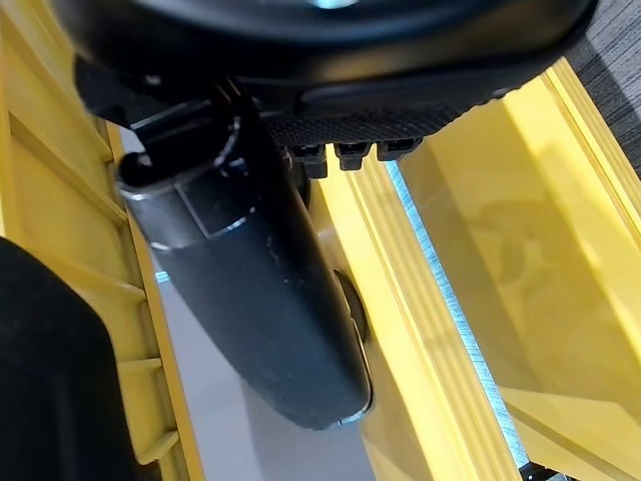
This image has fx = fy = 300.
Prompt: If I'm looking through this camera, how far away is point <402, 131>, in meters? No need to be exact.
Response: It's roughly 0.07 meters from the lens.

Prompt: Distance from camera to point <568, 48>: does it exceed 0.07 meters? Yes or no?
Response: No.

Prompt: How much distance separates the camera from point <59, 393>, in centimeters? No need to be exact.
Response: The camera is 8 centimeters from point <59, 393>.

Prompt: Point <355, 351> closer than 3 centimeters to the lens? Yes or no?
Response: No.

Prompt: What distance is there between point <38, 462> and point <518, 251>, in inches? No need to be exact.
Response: About 30 inches, straight-line.

